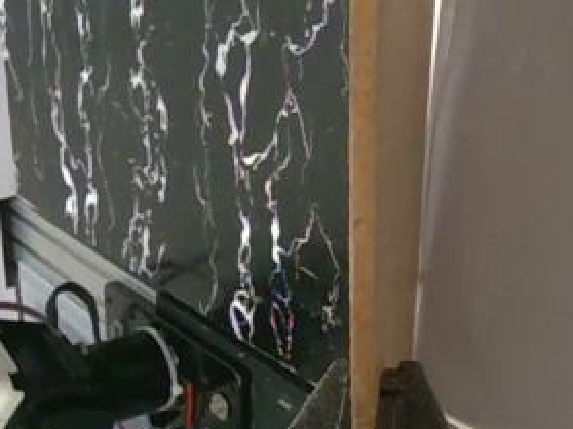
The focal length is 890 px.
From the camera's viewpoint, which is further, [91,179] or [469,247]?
[91,179]

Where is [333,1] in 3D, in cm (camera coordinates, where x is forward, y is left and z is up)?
(47.7, -2.6, 11.2)

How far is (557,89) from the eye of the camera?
34.6 cm

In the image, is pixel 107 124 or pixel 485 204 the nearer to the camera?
pixel 485 204

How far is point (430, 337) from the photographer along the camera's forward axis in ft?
1.41

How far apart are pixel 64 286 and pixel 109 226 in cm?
11.8

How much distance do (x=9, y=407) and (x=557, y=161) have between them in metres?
0.39

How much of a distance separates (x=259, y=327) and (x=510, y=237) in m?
0.26

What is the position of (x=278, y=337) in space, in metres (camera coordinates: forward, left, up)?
(0.580, 0.004, -0.080)

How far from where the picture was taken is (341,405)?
4.54 inches

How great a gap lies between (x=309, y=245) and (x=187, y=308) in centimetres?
16.8

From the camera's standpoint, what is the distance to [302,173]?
52.7 centimetres

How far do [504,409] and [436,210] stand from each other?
98mm

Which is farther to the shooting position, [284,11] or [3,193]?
[3,193]

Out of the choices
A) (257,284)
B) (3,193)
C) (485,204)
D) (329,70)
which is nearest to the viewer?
(485,204)

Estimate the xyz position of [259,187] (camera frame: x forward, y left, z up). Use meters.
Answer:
(0.566, 0.015, 0.016)

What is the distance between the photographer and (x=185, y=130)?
0.62 metres

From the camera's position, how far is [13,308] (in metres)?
0.95

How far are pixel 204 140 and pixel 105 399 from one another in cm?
19.2

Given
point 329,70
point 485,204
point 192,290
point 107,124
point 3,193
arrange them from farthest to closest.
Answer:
point 3,193
point 107,124
point 192,290
point 329,70
point 485,204

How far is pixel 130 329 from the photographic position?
743 mm

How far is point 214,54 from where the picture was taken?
1.894 feet

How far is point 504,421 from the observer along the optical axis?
0.40m
